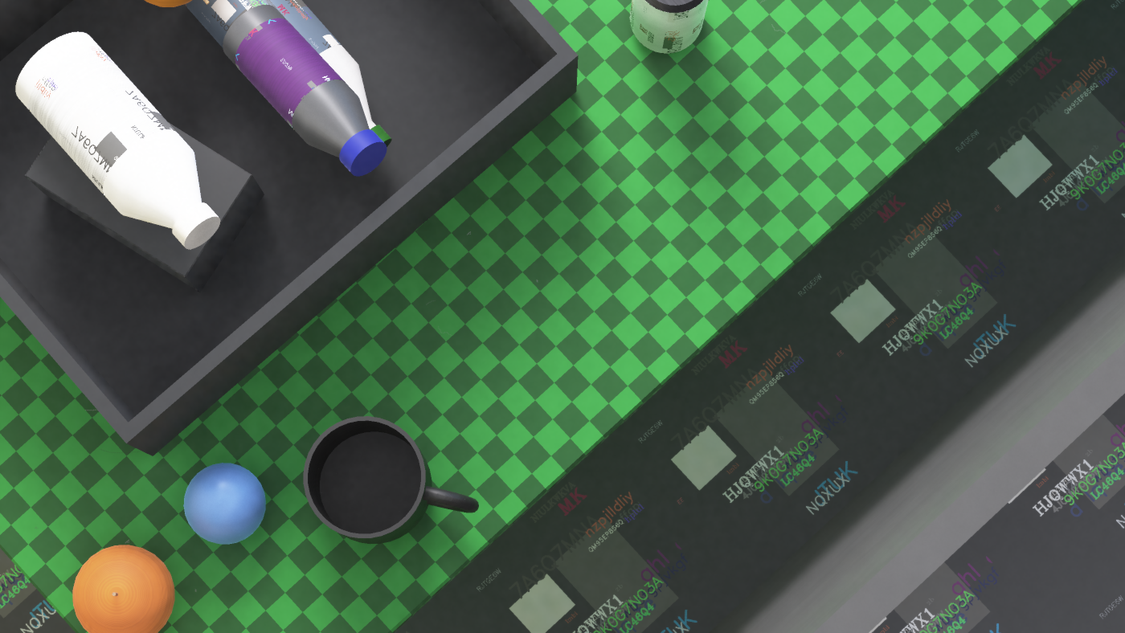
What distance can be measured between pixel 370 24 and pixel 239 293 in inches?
8.52

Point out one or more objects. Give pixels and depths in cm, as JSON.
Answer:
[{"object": "bottle", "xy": [303, 87], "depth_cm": 180.7}]

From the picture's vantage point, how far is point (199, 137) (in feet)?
6.35

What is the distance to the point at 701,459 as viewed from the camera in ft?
8.34

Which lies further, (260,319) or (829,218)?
(829,218)

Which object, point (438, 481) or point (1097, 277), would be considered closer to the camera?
point (438, 481)

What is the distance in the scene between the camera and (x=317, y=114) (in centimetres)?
179.9

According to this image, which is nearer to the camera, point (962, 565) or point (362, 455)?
point (362, 455)

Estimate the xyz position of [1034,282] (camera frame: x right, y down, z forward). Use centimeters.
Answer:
(44.9, -3.2, 256.3)

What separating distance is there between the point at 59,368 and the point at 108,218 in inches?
5.31

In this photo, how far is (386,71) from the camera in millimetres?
1943

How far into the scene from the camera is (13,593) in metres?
2.52

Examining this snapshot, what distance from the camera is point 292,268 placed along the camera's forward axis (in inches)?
75.80

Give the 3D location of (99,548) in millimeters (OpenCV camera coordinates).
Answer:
(-327, 164, 1903)

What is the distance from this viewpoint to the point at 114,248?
1927 mm

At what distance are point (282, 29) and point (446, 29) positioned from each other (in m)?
0.16

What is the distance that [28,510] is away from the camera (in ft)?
6.25

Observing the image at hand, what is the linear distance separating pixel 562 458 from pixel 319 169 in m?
0.27
